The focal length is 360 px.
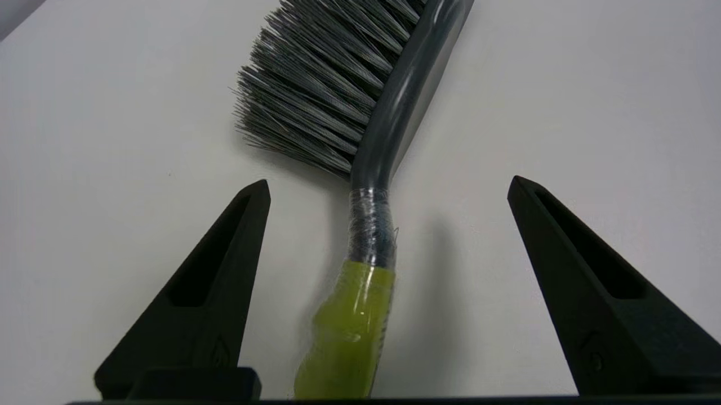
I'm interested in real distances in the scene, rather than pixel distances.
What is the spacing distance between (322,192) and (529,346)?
117 millimetres

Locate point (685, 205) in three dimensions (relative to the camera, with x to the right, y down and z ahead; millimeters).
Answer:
(143, -1, 161)

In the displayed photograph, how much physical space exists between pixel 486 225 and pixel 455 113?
0.203 feet

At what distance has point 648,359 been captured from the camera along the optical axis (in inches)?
2.46

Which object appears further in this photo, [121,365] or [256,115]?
[256,115]

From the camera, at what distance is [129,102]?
217 mm

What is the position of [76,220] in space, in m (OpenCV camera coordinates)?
(-0.158, 0.007, 0.197)

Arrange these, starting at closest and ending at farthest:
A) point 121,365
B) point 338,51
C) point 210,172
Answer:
point 121,365 < point 338,51 < point 210,172

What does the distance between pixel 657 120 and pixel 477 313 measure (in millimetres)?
130

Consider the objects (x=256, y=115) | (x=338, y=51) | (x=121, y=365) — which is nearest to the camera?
(x=121, y=365)

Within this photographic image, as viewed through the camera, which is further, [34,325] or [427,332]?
[34,325]

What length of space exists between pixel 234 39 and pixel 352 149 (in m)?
0.128

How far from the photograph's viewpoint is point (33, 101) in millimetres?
226

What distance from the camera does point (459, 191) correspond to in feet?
0.580

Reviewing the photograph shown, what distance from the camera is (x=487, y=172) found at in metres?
0.178

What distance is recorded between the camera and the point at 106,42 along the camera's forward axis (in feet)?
0.773

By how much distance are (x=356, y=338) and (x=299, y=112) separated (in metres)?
0.098

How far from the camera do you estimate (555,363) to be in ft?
0.486

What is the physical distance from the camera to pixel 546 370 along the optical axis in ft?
0.485

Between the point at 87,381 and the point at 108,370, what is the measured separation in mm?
151

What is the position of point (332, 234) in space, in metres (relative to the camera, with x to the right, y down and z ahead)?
(-0.016, 0.013, 0.177)

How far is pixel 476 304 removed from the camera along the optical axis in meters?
0.160

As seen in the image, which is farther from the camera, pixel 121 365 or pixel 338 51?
pixel 338 51
